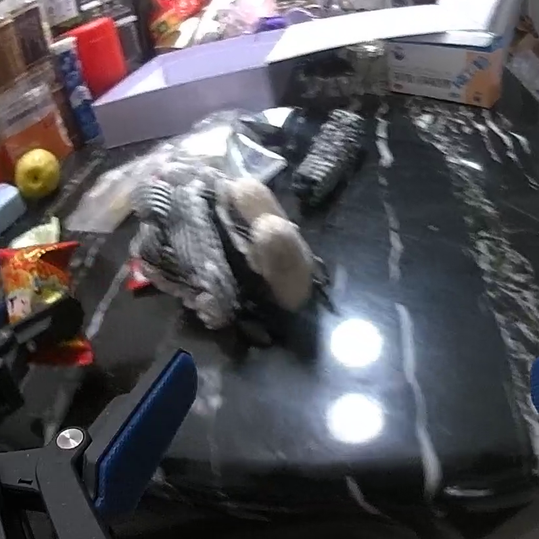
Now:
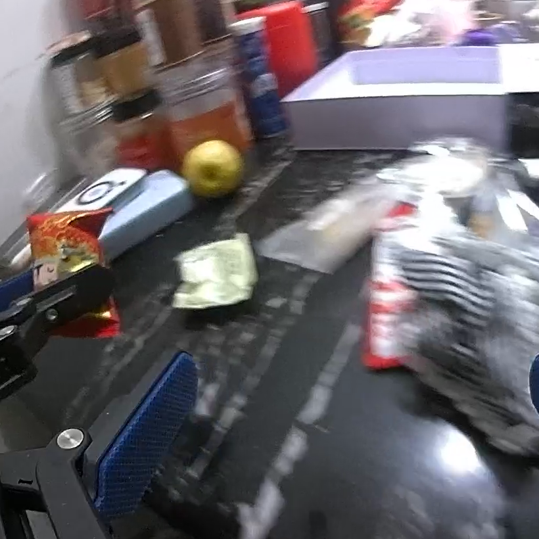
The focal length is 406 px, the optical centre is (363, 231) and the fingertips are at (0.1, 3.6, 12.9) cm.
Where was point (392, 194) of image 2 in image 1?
[157, 160]
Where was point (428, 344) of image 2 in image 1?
[146, 251]
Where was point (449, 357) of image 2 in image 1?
[157, 257]
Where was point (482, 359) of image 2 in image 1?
[175, 250]
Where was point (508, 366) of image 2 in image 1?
[187, 248]
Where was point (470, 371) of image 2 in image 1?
[170, 262]
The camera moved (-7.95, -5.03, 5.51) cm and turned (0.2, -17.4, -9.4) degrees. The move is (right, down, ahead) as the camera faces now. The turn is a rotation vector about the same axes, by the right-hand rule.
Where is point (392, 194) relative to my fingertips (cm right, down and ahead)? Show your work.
In image 1: (157, 160)
Lens distortion: too large to triangulate
Estimated depth ≈ 27.7 cm
Right of the camera = (x − centre x) × depth ÷ focal length = (392 − 363) × 27.7 ÷ 406 = 2.0 cm
Down from the camera = (y − centre y) × depth ÷ focal length = (194 − 231) × 27.7 ÷ 406 = -2.5 cm
From the fingertips = (right, down, depth) − fingertips = (2.0, -2.5, 27.7) − (0.1, 3.6, 12.9) = (1.9, -6.1, 14.8) cm
If I closed now, would that point be between the fingertips? no
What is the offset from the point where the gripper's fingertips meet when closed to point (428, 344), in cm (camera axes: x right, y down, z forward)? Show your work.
In image 1: (146, 251)
Lens distortion: too large to triangulate
Estimated depth ≈ 16.5 cm
Right of the camera ≈ 2.7 cm
Down from the camera ≈ 4.8 cm
From the fingertips = (right, down, depth) − fingertips = (2.7, 4.8, 16.5) − (0.1, 3.6, 12.9) = (2.6, 1.2, 3.6) cm
If I closed now, would that point be between the fingertips? no
